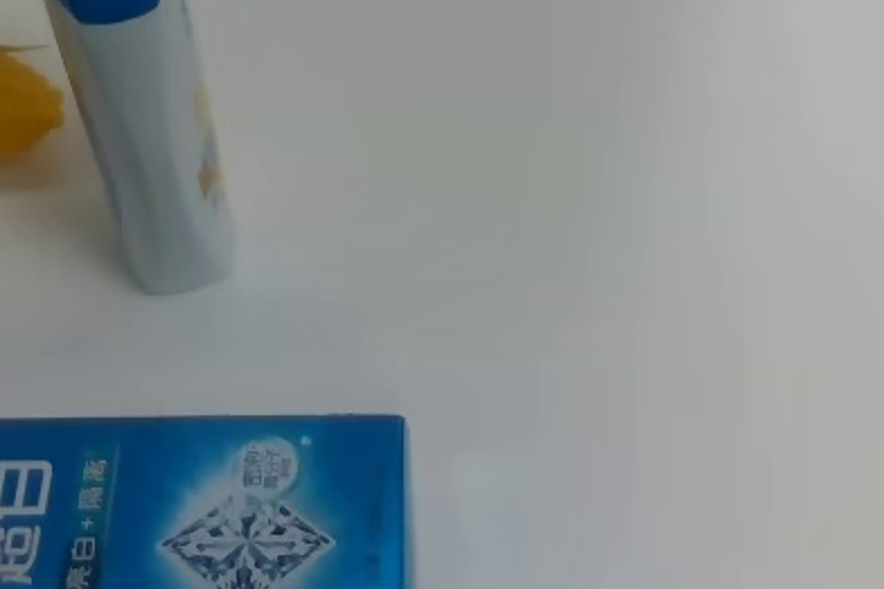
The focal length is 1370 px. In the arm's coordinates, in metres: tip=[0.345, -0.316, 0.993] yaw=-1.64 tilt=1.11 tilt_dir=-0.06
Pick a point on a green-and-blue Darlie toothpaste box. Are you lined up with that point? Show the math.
Green-and-blue Darlie toothpaste box: pixel (140, 540)
Going straight down, the gripper lands: below the picture
Gap right in the picture ~ -0.066 m
Gap up in the picture ~ 0.106 m
Picture right, in the arm's axes = (cos(yaw), sin(yaw)) = (cos(-1.64), sin(-1.64)) = (-0.069, -0.998)
Picture up, in the arm's axes = (-sin(yaw), cos(yaw)) = (0.998, -0.069)
Move = gap right * picture right + gap up * picture up = -0.066 * (-0.069, -0.998) + 0.106 * (0.998, -0.069) = (0.110, 0.059) m
Goal = tip + move = (0.345, -0.316) + (0.110, 0.059) = (0.455, -0.257) m
Distance to move = sqrt(0.110**2 + 0.059**2) = 0.125 m
Lined up (within 0.02 m)? 0.125 >= 0.02, so no
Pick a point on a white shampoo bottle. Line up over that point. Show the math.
White shampoo bottle: pixel (131, 77)
Going straight down, the gripper lands: below the picture
Gap right in the picture ~ -0.067 m
Gap up in the picture ~ 0.191 m
Picture right, in the arm's axes = (cos(yaw), sin(yaw)) = (cos(-1.64), sin(-1.64)) = (-0.069, -0.998)
Picture up, in the arm's axes = (-sin(yaw), cos(yaw)) = (0.998, -0.069)
Move = gap right * picture right + gap up * picture up = -0.067 * (-0.069, -0.998) + 0.191 * (0.998, -0.069) = (0.195, 0.054) m
Goal = tip + move = (0.345, -0.316) + (0.195, 0.054) = (0.540, -0.262) m
Distance to move = sqrt(0.195**2 + 0.054**2) = 0.202 m
Lined up already (within 0.02 m)? 0.202 >= 0.02, so no
